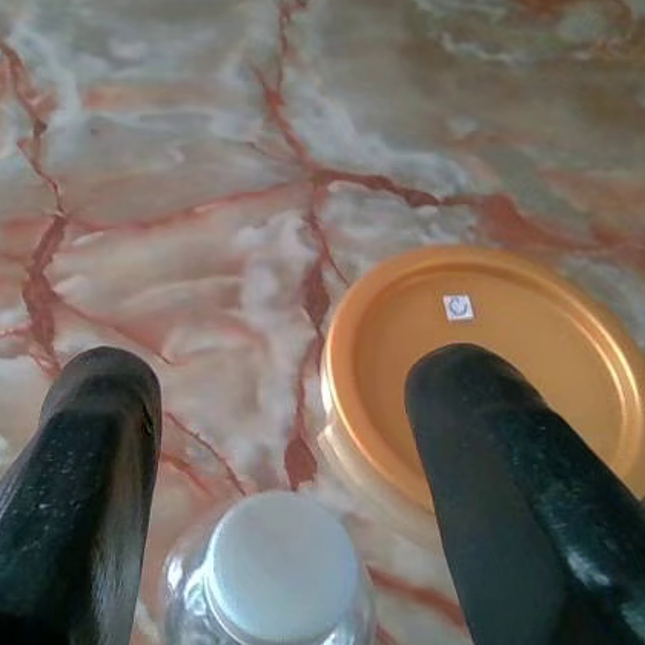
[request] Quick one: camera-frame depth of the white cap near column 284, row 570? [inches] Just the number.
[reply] 4.7
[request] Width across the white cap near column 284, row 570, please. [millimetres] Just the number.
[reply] 29
